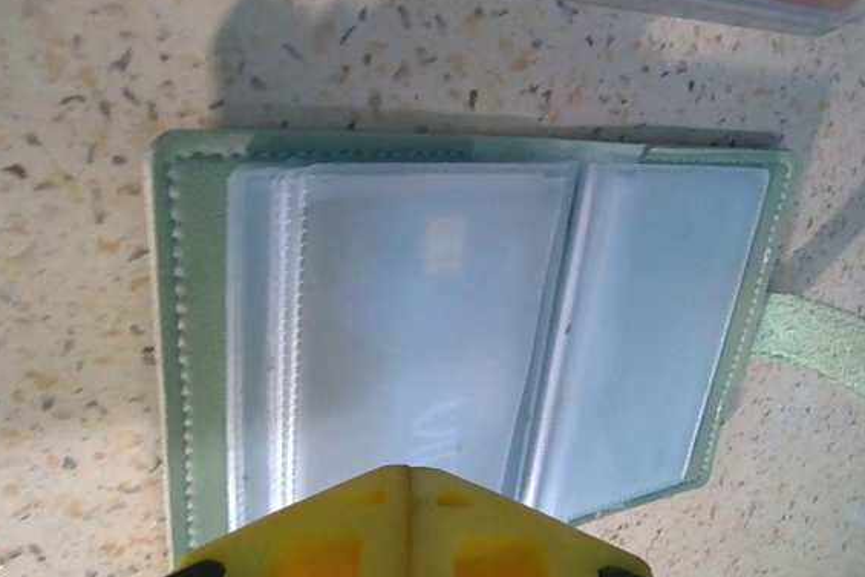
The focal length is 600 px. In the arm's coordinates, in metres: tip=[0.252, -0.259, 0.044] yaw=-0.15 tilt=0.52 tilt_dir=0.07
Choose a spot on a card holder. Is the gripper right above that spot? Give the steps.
Card holder: pixel (432, 360)
Going straight down, the gripper lands at: (350, 426)
Gap right in the picture ~ 0.018 m
Gap up in the picture ~ 0.010 m
Picture right, in the arm's axes = (cos(yaw), sin(yaw)) = (cos(-0.15), sin(-0.15)) = (0.989, -0.149)
Picture up, in the arm's axes = (-sin(yaw), cos(yaw)) = (0.149, 0.989)
Move = gap right * picture right + gap up * picture up = 0.018 * (0.989, -0.149) + 0.010 * (0.149, 0.989) = (0.019, 0.007) m
Goal = tip + move = (0.252, -0.259) + (0.019, 0.007) = (0.271, -0.252) m
Length of the move = sqrt(0.019**2 + 0.007**2) = 0.02025 m
Lined up (within 0.02 m)? 0.02025 >= 0.02, so no
